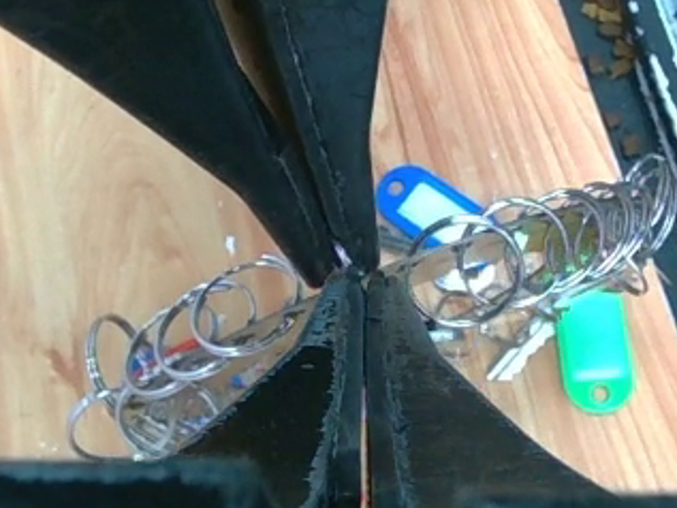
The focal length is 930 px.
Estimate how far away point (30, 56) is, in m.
0.360
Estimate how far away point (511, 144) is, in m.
0.325
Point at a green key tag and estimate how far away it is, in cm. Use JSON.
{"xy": [588, 331], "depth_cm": 29.9}
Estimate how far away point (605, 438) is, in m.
0.293
